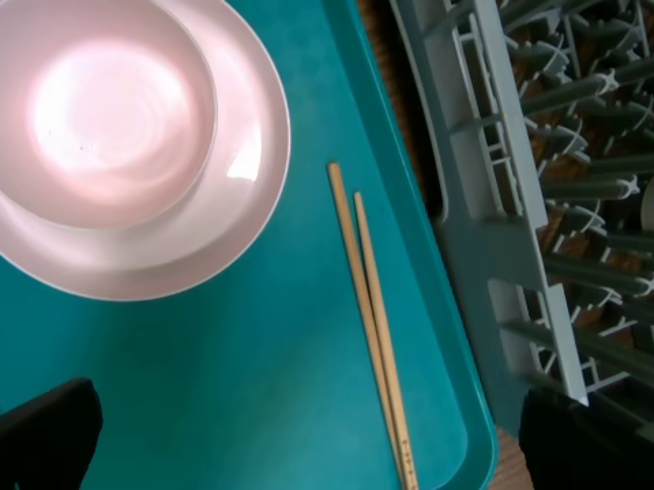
Operator: If the camera pans left, will the plate at (142, 263) drift toward the middle of the frame?
Robot: Yes.
Operator: Would turning the camera right reduce the error in centring the bowl at (87, 95)?
Robot: No.
Operator: To set a sponge in the opposite half of the image from the bowl at (87, 95), should the robot put it in the right or left half?
Robot: Right.
